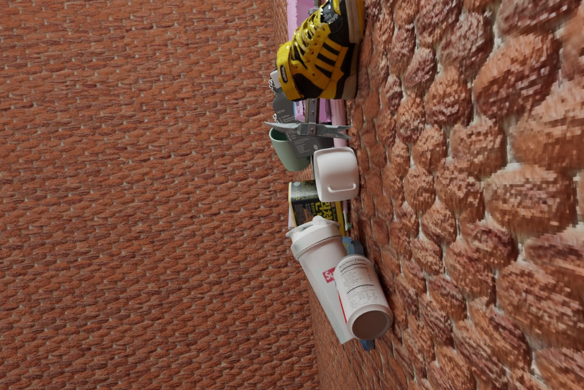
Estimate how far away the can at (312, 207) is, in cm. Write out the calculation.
Edge pixels: (288, 208), (342, 208)
Physical size ≈ 11.1 cm
Apparent size = 342 − 288 = 54 px
Focal length ≈ 520 px
Distance = focal length × physical size ÷ apparent size = 520 × 11.1 ÷ 54 = 106.9 cm
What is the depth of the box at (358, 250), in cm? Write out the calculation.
Edge pixels: (351, 237), (372, 349)
Physical size ≈ 21.8 cm
Apparent size = √((372 − 351)² + (349 − 237)²) = 114 px
Distance = focal length × physical size ÷ apparent size = 520 × 21.8 ÷ 114 = 99.4 cm
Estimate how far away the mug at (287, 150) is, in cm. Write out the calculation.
Edge pixels: (269, 131), (307, 167)
Physical size ≈ 12.3 cm
Apparent size = √((307 − 269)² + (167 − 131)²) = 52 px
Distance = focal length × physical size ÷ apparent size = 520 × 12.3 ÷ 52 = 123.0 cm
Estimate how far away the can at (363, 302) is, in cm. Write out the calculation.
Edge pixels: (351, 254), (374, 339)
Physical size ≈ 13.7 cm
Apparent size = √((374 − 351)² + (339 − 254)²) = 88 px
Distance = focal length × physical size ÷ apparent size = 520 × 13.7 ÷ 88 = 81.0 cm
